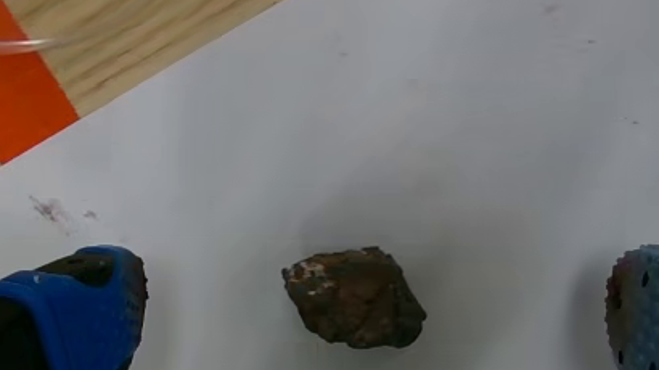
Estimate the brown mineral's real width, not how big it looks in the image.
That'd be about 2.2 centimeters.
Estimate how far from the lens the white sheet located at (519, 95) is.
Its depth is about 11.7 centimeters.
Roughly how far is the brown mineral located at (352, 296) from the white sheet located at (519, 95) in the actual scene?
I'd say 4.9 centimeters.
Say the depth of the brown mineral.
It's about 11.6 centimeters away.
